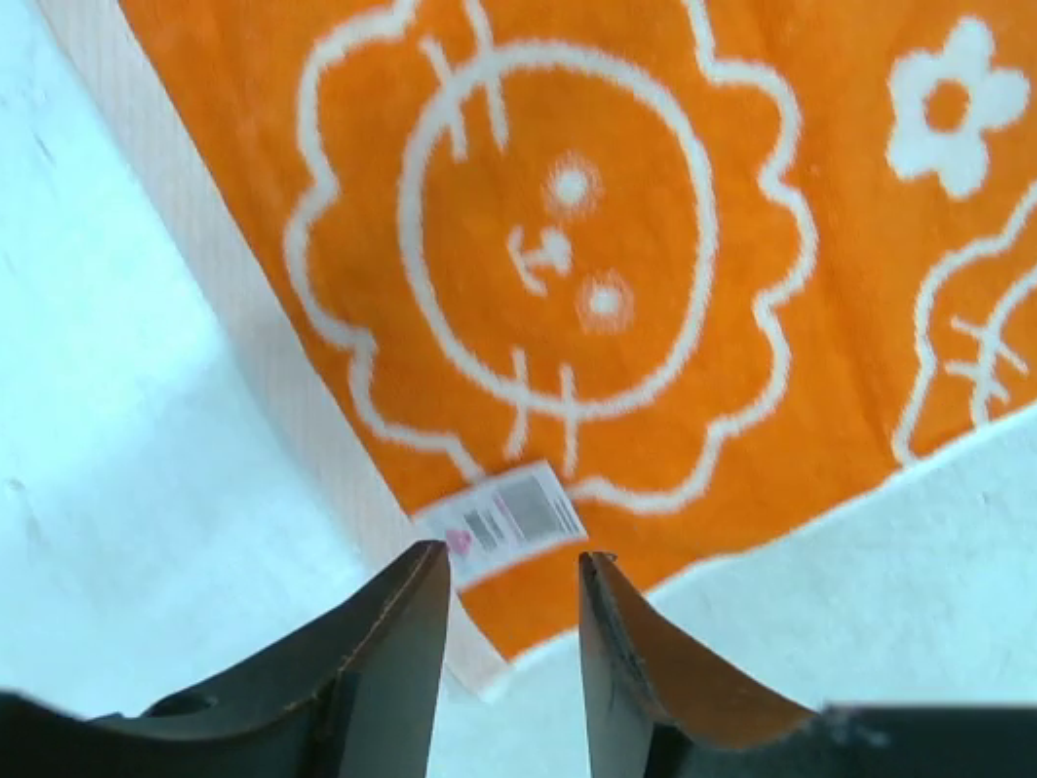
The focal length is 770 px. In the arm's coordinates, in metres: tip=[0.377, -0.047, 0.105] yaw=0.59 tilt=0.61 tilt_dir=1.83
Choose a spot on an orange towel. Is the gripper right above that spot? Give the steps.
Orange towel: pixel (716, 258)
Spot straight below the gripper: (458, 442)
Gap right in the picture: about 0.079 m
Gap up in the picture: about 0.054 m
Picture right, in the arm's axes = (cos(yaw), sin(yaw)) = (cos(0.59), sin(0.59)) = (0.831, 0.556)
Picture up, in the arm's axes = (-sin(yaw), cos(yaw)) = (-0.556, 0.831)
Move = gap right * picture right + gap up * picture up = 0.079 * (0.831, 0.556) + 0.054 * (-0.556, 0.831) = (0.036, 0.089) m
Goal = tip + move = (0.377, -0.047) + (0.036, 0.089) = (0.413, 0.042) m
Distance to move = sqrt(0.036^2 + 0.089^2) = 0.096 m
Lined up (within 0.02 m)? 0.096 >= 0.02, so no
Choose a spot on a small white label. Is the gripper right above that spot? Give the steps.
Small white label: pixel (515, 515)
Spot straight below the gripper: (458, 442)
Gap right in the picture: about 0.017 m
Gap up in the picture: about -0.026 m
Picture right, in the arm's axes = (cos(yaw), sin(yaw)) = (cos(0.59), sin(0.59)) = (0.831, 0.556)
Picture up, in the arm's axes = (-sin(yaw), cos(yaw)) = (-0.556, 0.831)
Move = gap right * picture right + gap up * picture up = 0.017 * (0.831, 0.556) + (-0.026) * (-0.556, 0.831) = (0.029, -0.012) m
Goal = tip + move = (0.377, -0.047) + (0.029, -0.012) = (0.406, -0.059) m
Distance to move = sqrt(0.029^2 + (-0.012)^2) = 0.031 m
Lined up (within 0.02 m)? 0.031 >= 0.02, so no
